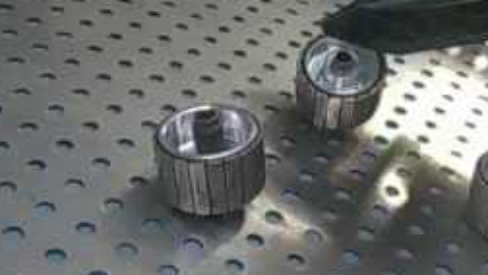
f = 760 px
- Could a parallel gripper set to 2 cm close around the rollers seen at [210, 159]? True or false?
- False
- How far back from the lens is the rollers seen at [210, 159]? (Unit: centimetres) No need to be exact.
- Approximately 24 cm
